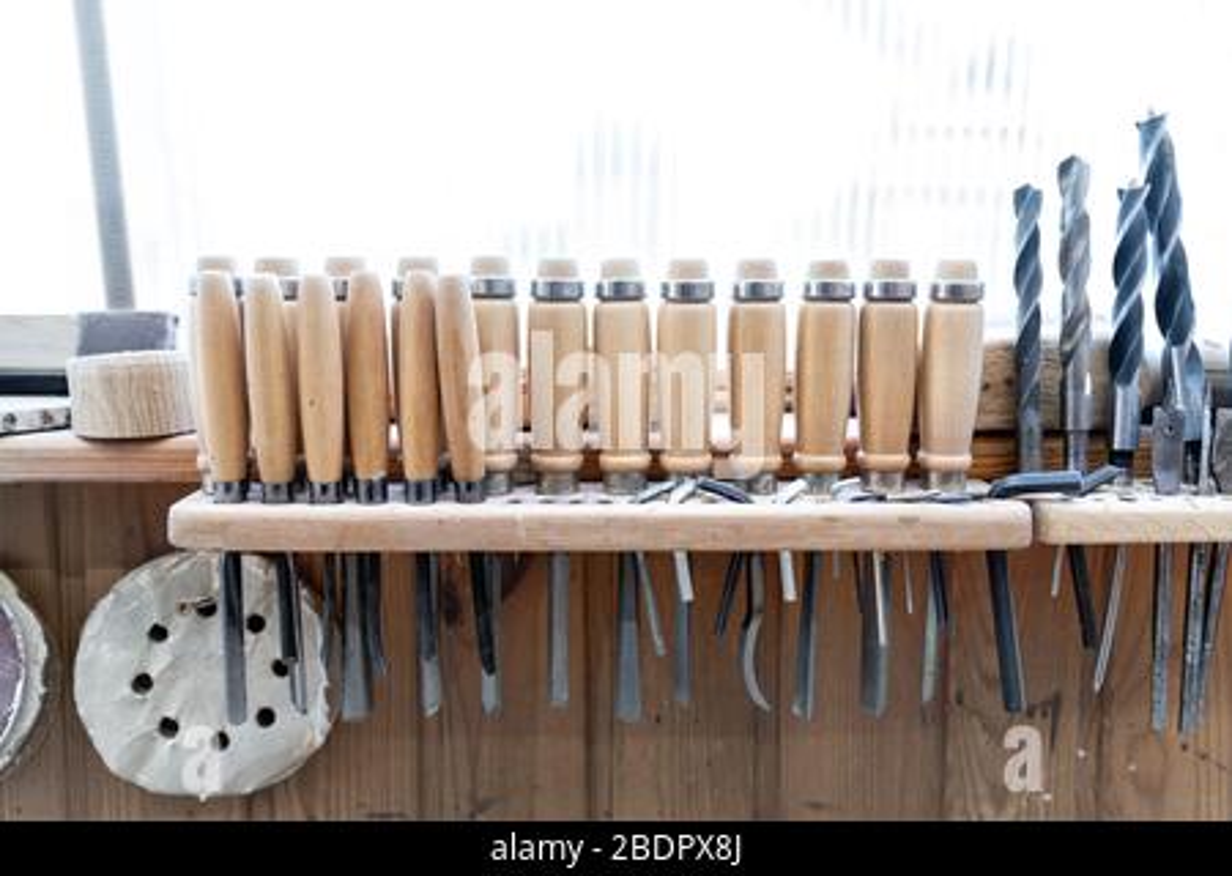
Operator: The length of the wooden handled chisel at pixel (225, 453) is what?
(A) 0.357 m
(B) 0.654 m
(C) 0.194 m
Robot: (C) 0.194 m
Operator: From this vantage point, how far off is the white round object at pixel (187, 688)?
(A) 1.226 m
(B) 0.672 m
Robot: (B) 0.672 m
Operator: Would you mind estimating how wide the white round object at pixel (187, 688) is?
(A) 0.055 m
(B) 0.127 m
(C) 0.083 m
Robot: (B) 0.127 m
Operator: For this image, determine the depth of the wooden handled chisel at pixel (225, 453).
(A) 0.352 m
(B) 0.575 m
(C) 0.941 m
(D) 0.215 m
Robot: (B) 0.575 m
Operator: How far does the wooden handled chisel at pixel (225, 453) sit from the white round object at pixel (187, 688)?
(A) 1.099 m
(B) 0.308 m
(C) 0.582 m
(D) 0.163 m
Robot: (D) 0.163 m
